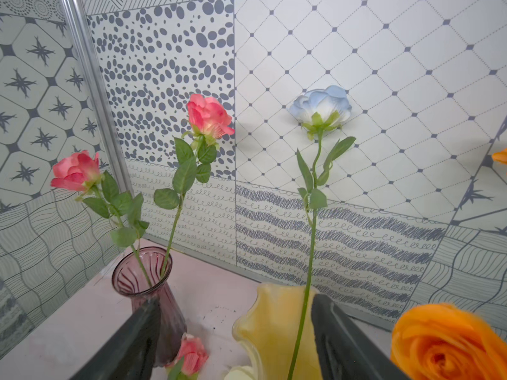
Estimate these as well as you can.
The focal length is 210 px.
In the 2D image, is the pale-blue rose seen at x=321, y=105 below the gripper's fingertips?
no
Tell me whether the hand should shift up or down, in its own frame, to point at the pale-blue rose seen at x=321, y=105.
up
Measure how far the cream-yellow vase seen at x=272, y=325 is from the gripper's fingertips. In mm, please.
275
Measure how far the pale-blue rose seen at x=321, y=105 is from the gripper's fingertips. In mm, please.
311
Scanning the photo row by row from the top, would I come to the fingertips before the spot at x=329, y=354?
yes
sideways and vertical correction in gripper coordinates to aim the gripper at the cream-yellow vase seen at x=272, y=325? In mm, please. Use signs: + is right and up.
(56, -231)
